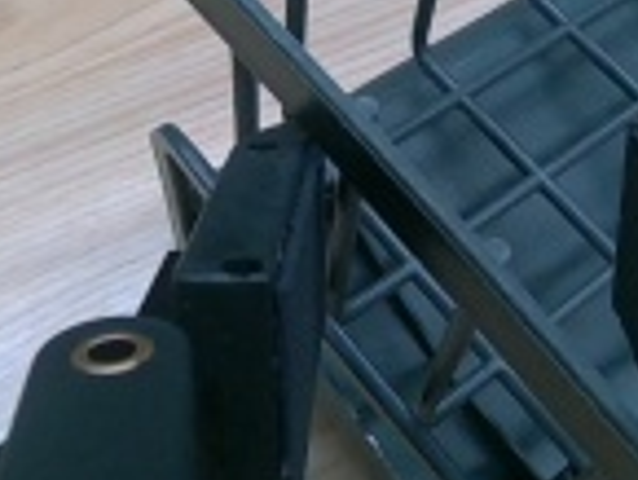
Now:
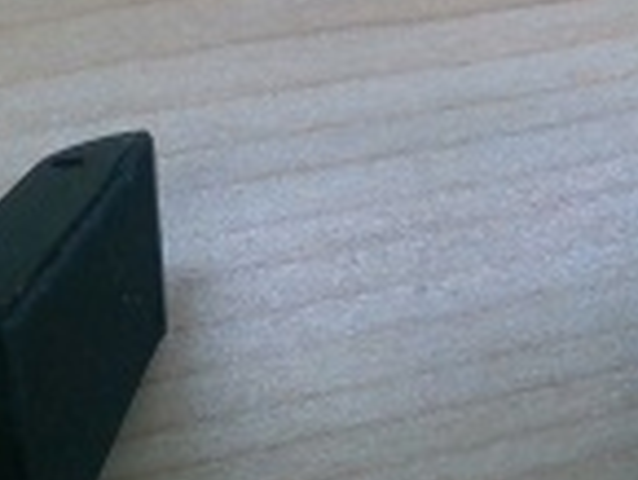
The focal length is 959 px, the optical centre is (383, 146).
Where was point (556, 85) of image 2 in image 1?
out of view
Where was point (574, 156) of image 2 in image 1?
out of view
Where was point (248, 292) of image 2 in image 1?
out of view
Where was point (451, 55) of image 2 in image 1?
out of view
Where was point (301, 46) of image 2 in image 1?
out of view
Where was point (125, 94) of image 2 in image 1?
out of view
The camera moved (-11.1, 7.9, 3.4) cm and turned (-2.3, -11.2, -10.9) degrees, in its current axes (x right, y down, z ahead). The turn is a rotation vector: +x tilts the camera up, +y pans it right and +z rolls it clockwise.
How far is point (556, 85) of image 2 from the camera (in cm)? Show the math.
Same point in image 1: out of view, so can't triangulate
Depth by eye: about 12.8 cm
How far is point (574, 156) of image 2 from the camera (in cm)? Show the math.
Same point in image 1: out of view, so can't triangulate
Depth by eye: about 12.3 cm
